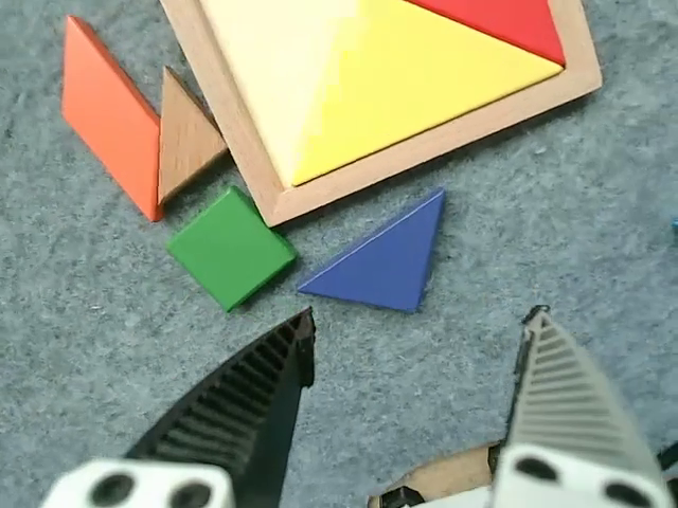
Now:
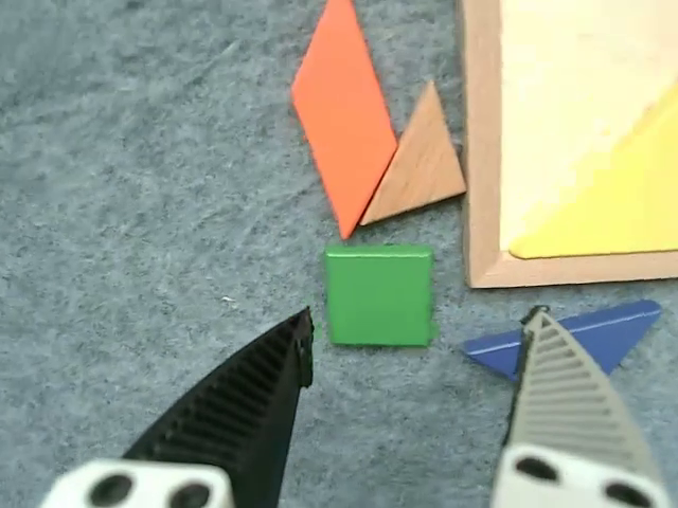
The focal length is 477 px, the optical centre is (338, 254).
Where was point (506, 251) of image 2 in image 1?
[288, 182]
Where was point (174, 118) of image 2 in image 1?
[1, 169]
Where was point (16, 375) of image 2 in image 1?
out of view
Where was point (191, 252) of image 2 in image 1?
[54, 277]
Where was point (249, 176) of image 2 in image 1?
[71, 197]
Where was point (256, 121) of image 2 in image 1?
[60, 150]
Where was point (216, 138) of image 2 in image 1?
[35, 175]
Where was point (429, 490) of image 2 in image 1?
[341, 434]
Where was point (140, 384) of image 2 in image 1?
[64, 407]
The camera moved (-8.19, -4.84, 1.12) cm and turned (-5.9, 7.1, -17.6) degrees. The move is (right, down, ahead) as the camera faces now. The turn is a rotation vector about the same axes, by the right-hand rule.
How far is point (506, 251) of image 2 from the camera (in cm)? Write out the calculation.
Match in image 1: (288, 182)
Lens distortion: small
Without the rotation = (288, 182) rotated by (5.9, -7.1, 17.6) degrees = (259, 108)
Disparity in x = 259 - 506 = -247 px
Pixels from centre = 259 - 338 = -79 px
Depth = (focal length * move right - pixels from centre * move ahead) / disparity = (477 * (-8.19) - (-79) * 1.12) / (-247) = (-3906.63 - (-88.48)) / (-247) = -3818.15 / (-247) = 15.5 cm
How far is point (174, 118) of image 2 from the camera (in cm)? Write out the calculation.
Match in image 1: (1, 169)
Lens distortion: small
Without the rotation = (1, 169) rotated by (5.9, -7.1, 17.6) degrees = (-54, -17)
Disparity in x = -54 - 174 = -228 px
Pixels from centre = -54 - 338 = -392 px
Depth = (focal length * move right - pixels from centre * move ahead) / disparity = (477 * (-8.19) - (-392) * 1.12) / (-228) = (-3906.63 - (-439.04)) / (-228) = -3467.59 / (-228) = 15.2 cm
